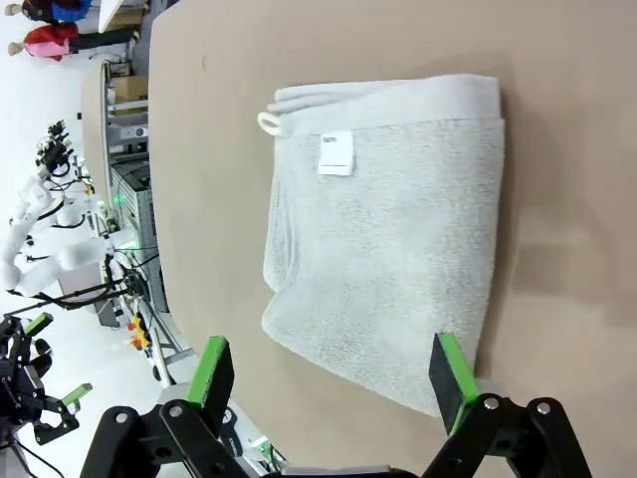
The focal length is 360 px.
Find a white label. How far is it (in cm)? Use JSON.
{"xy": [336, 154], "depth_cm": 21.0}
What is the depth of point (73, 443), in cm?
255.9
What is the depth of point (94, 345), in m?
2.973
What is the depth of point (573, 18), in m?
0.104
